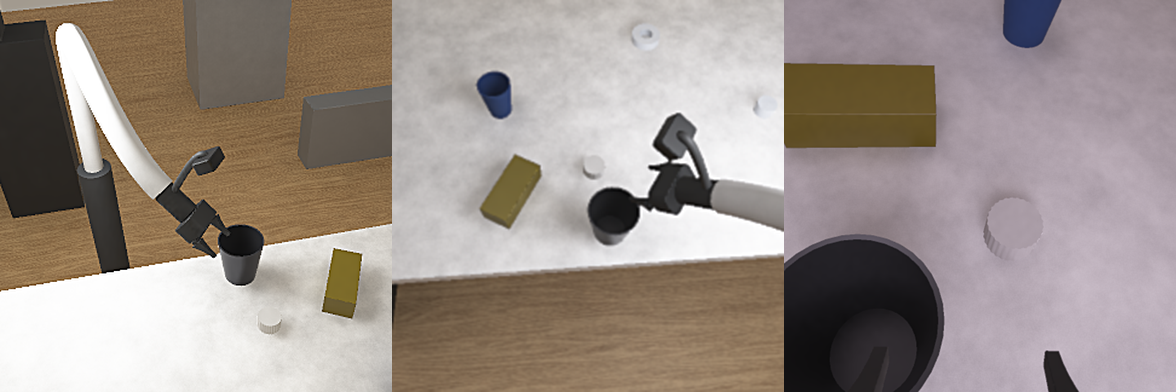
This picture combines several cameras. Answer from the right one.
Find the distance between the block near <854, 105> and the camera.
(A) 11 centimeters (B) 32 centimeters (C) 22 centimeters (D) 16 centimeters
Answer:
(B)
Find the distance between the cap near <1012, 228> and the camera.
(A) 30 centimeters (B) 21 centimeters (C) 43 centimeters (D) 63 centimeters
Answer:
(A)
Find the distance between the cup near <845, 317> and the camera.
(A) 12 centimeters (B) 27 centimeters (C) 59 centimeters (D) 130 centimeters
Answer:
(B)
